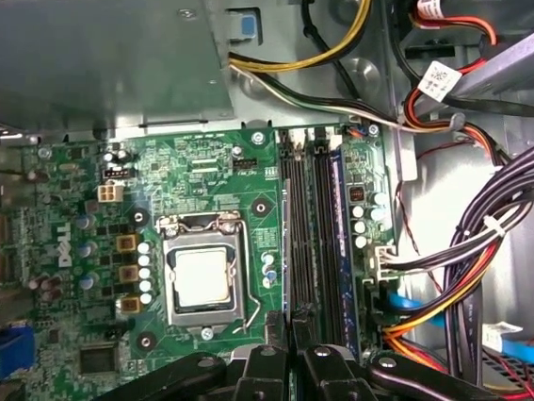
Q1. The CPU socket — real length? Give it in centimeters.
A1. 6.9

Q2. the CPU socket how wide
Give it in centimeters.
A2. 4.6

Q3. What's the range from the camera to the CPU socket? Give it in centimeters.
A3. 22.4

